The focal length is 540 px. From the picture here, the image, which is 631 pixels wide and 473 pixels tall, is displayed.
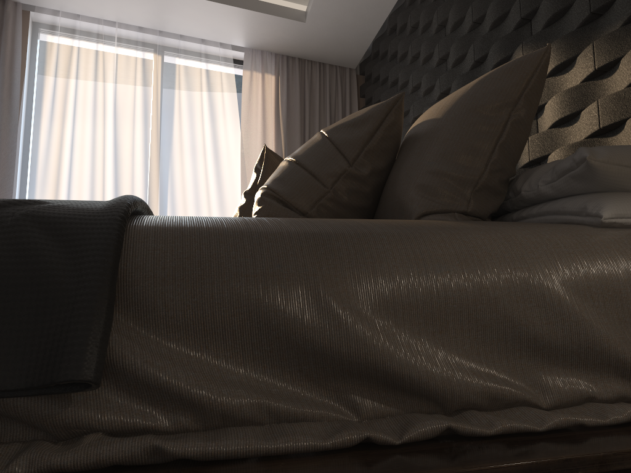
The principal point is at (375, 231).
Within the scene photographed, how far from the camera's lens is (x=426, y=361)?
0.77 m

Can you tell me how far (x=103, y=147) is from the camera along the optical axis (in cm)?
373

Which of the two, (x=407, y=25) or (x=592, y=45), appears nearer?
(x=592, y=45)

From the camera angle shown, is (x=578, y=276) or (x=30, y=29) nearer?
(x=578, y=276)

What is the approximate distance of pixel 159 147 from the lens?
3946 millimetres

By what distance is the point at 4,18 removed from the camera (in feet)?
11.8

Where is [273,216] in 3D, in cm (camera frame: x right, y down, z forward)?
(-27, -4, 143)

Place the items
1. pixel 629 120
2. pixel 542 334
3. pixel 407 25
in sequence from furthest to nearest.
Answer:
pixel 407 25 → pixel 629 120 → pixel 542 334

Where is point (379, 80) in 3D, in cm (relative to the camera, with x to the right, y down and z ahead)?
(4, -115, 415)

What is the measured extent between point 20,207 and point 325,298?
42 cm

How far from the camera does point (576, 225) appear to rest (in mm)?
1055

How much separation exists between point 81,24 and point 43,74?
0.45 metres

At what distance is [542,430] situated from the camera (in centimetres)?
74

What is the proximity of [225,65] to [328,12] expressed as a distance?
0.99 m

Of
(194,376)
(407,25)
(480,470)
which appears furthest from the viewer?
(407,25)

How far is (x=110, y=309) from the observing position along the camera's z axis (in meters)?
0.64

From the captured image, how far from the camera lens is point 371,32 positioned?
4.08 meters

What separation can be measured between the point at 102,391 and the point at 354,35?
12.7ft

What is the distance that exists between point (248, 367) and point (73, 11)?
3934 mm

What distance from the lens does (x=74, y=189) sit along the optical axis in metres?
3.62

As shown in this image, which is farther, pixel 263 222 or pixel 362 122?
pixel 362 122

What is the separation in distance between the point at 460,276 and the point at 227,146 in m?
3.61

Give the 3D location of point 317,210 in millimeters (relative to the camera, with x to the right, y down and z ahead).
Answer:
(-156, -56, 1458)
